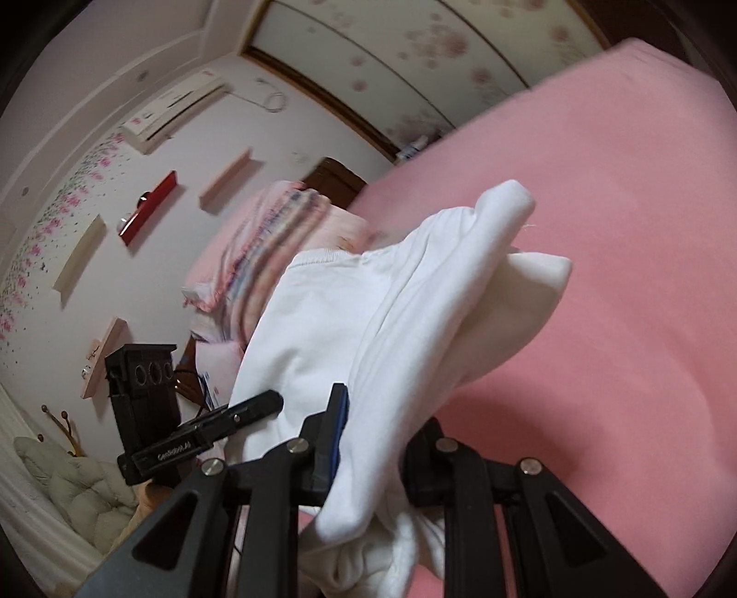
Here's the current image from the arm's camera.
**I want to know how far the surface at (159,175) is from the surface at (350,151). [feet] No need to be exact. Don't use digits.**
five feet

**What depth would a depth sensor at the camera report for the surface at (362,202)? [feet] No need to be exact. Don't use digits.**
six feet

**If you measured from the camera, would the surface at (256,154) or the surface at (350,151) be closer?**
the surface at (256,154)

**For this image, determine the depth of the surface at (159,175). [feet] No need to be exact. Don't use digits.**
four feet

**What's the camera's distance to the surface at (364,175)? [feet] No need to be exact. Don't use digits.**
seven feet

